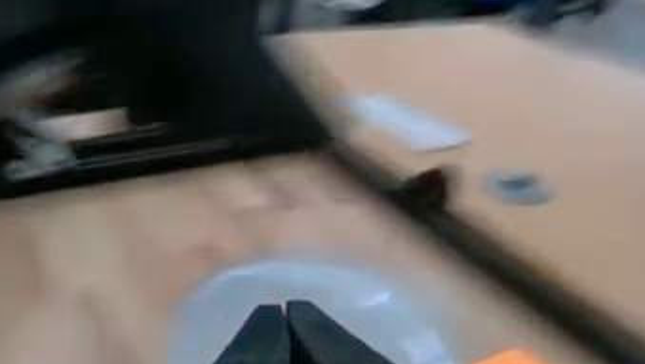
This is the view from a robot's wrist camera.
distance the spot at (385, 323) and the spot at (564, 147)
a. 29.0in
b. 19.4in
b
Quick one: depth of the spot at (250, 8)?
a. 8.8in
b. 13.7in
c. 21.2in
a
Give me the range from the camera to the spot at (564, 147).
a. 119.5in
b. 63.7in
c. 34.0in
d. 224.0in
c
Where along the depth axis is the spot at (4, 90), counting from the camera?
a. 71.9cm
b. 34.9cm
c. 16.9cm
c
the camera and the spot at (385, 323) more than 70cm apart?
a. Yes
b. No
b
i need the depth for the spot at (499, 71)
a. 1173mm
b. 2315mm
a
